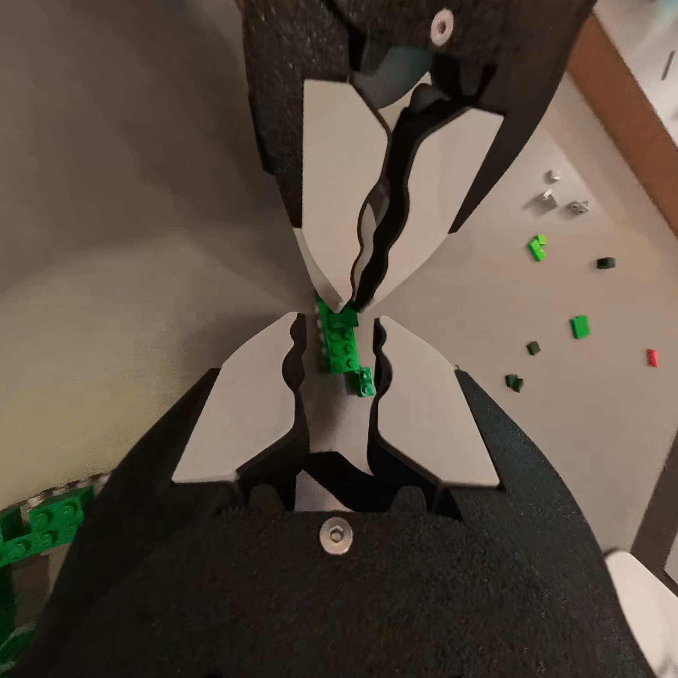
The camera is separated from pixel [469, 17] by 2.7 in.
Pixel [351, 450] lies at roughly 6.5 in from the camera.
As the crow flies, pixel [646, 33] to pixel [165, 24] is 14.9 in.
